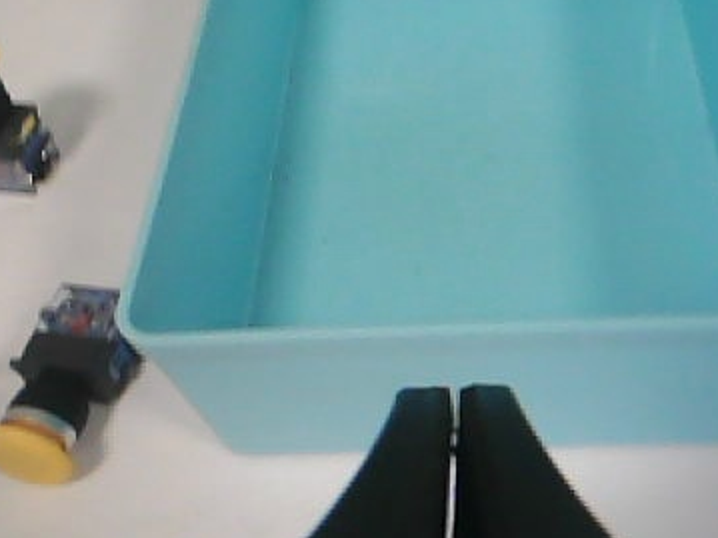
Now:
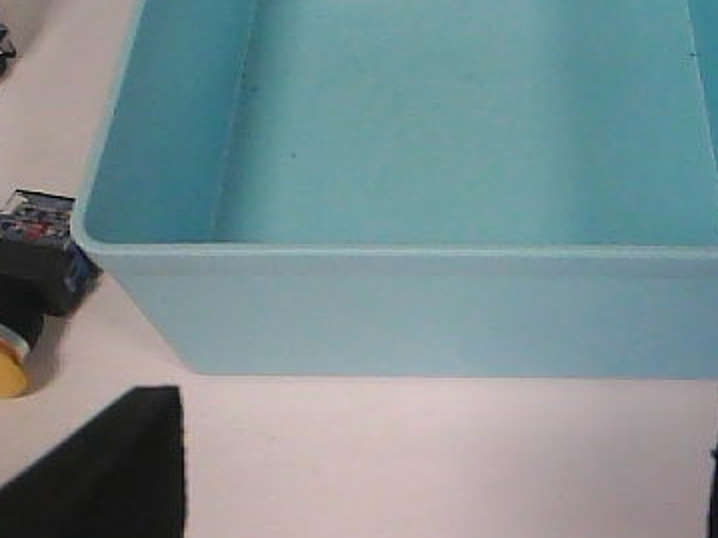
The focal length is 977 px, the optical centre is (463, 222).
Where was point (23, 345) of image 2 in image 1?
[70, 432]
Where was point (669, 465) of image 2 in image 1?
[704, 532]
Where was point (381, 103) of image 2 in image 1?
[407, 187]
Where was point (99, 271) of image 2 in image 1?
[141, 358]
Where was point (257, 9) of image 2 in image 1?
[286, 103]
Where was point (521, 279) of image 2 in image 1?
[548, 350]
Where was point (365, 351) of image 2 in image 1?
hidden
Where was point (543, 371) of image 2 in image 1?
[574, 441]
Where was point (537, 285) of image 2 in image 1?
[564, 355]
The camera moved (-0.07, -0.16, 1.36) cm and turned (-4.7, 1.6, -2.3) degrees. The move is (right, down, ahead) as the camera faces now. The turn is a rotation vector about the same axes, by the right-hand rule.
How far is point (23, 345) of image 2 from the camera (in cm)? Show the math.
Match in image 1: (70, 432)
Lens distortion: small
With the camera's turn undone = (70, 432) rotated by (4.7, -1.6, 2.3) degrees = (37, 335)
Shift in x = 37 − 23 = 14 px
Pixels from centre = 37 − 463 = -426 px
Depth = (focal length × move right − pixels from centre × move ahead) ÷ shift = (977 × (-0.07) − (-426) × 1.36) ÷ 14 = (-68.39 − (-579.36)) ÷ 14 = 510.97 ÷ 14 = 36.5 cm
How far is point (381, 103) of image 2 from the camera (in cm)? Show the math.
Match in image 1: (407, 187)
Lens distortion: small
With the camera's turn undone = (407, 187) rotated by (4.7, -1.6, 2.3) degrees = (382, 103)
Shift in x = 382 − 381 = 1 px, too small to triangulate
Estimated depth ≈ 45.0 cm
